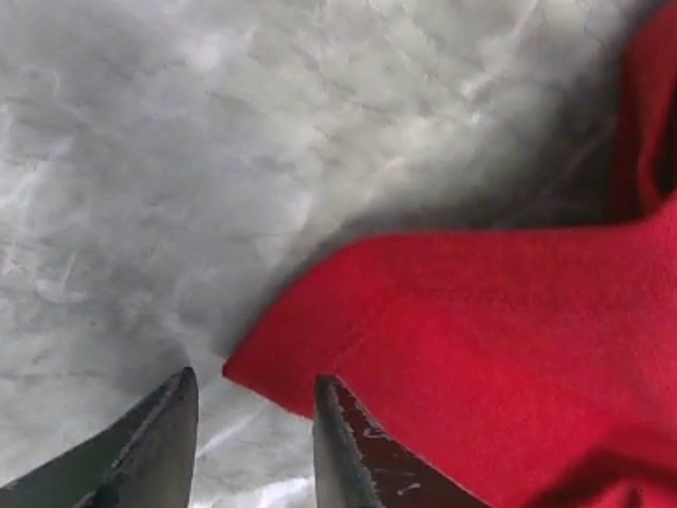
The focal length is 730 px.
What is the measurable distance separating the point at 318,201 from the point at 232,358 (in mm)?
37

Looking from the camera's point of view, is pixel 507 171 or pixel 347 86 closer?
pixel 347 86

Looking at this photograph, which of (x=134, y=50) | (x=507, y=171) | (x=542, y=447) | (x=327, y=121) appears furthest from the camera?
(x=542, y=447)

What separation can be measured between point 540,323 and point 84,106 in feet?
0.325

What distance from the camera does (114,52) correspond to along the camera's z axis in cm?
11.2

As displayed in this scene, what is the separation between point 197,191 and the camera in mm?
129

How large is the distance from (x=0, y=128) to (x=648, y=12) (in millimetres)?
125

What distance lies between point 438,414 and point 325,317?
4.1 centimetres

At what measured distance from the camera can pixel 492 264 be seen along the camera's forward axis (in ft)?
0.489

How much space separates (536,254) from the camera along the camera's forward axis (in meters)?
0.148

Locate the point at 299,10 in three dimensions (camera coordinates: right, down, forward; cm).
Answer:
(-0.7, -4.0, 12.2)

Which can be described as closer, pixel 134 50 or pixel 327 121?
pixel 134 50

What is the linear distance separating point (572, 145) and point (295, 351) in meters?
0.074

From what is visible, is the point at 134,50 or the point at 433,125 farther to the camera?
the point at 433,125

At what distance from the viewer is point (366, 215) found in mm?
147

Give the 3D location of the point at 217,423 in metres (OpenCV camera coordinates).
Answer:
(-0.026, 0.037, 0.156)

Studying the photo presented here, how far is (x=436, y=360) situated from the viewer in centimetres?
16.3

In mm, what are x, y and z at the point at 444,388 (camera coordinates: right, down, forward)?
(24, 31, 168)

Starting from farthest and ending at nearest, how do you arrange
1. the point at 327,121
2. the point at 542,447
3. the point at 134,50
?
the point at 542,447 > the point at 327,121 > the point at 134,50

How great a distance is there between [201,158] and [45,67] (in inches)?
1.16

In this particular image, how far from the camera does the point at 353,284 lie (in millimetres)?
149

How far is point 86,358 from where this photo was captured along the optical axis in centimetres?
13.5

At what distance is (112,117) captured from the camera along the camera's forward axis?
11.6 cm
